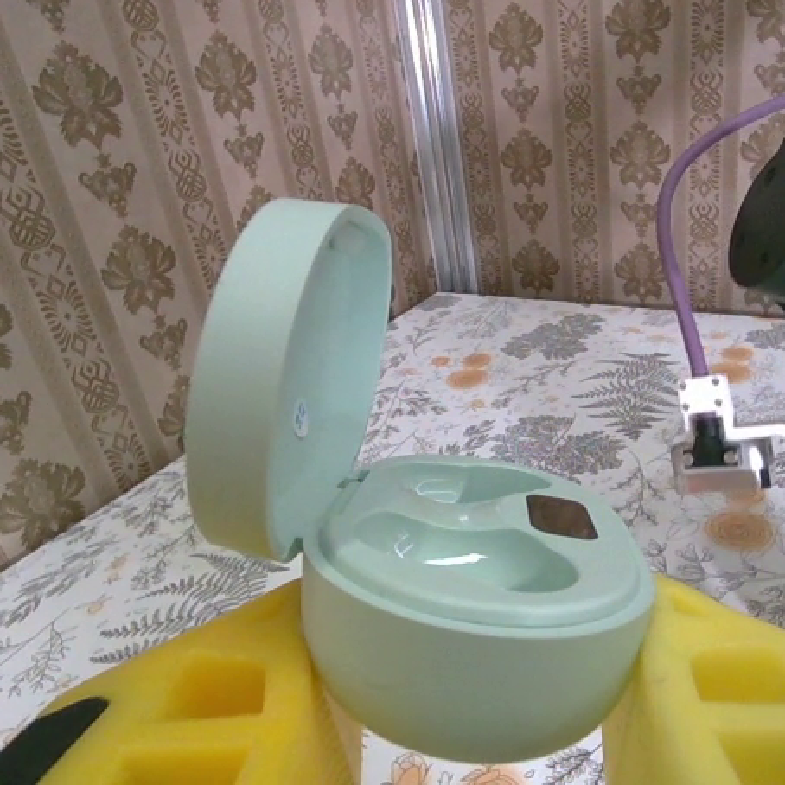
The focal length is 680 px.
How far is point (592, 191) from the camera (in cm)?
79.2
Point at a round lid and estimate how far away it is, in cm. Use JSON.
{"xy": [284, 379], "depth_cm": 7.1}
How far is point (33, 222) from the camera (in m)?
0.480
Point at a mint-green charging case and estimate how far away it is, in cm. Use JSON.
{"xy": [476, 590], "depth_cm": 7.0}
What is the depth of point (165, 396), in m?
0.587
